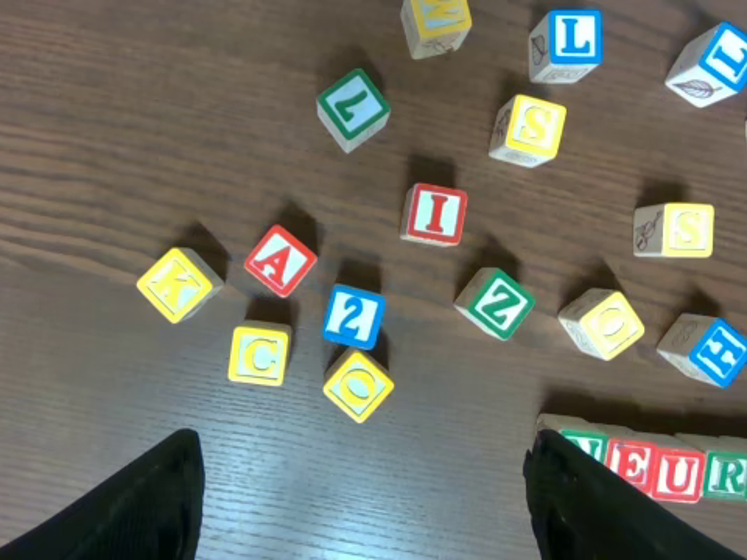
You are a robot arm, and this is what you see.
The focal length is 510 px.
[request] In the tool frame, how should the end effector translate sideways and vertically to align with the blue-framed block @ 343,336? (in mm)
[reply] 9 to the left, then 77 down
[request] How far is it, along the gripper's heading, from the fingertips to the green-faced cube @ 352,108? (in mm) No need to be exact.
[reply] 214
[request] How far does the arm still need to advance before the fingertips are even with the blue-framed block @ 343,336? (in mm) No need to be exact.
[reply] 163
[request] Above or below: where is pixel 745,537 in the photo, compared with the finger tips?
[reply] below
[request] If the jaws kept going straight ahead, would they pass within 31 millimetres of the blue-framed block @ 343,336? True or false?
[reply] false
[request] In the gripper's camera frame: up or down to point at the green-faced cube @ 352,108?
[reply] up
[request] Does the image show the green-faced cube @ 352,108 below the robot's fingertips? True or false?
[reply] false
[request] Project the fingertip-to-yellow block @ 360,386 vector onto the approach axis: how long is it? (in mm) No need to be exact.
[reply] 153
